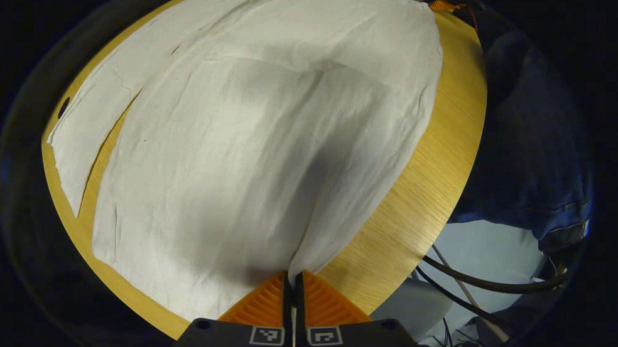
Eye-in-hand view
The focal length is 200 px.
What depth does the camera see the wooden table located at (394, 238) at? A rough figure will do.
13 centimeters
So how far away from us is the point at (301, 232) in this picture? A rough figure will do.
13 centimeters
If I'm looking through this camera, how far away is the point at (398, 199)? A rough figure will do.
13 centimeters
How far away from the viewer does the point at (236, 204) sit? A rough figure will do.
13 centimeters
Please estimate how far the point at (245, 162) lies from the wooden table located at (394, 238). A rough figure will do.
12 centimeters
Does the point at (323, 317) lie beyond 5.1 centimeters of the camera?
yes
